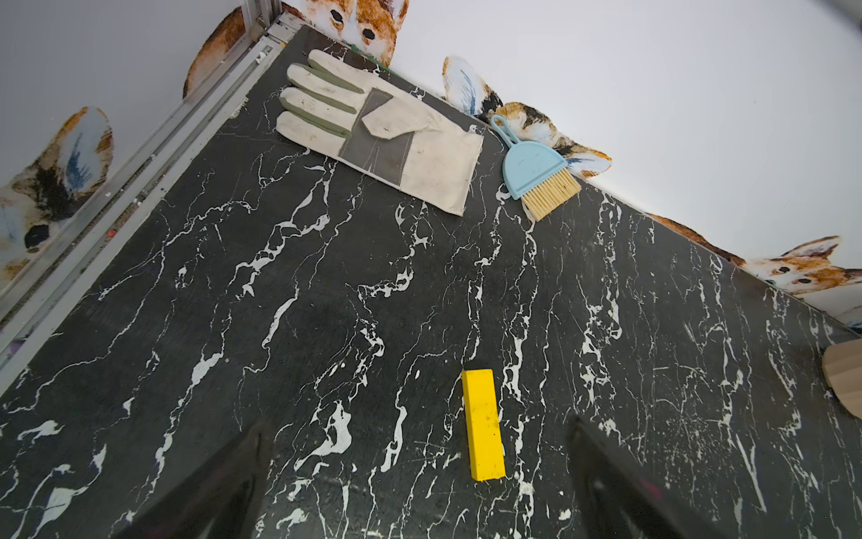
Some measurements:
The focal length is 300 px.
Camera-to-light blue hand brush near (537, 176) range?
16.9 in
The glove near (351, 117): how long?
9.6 in
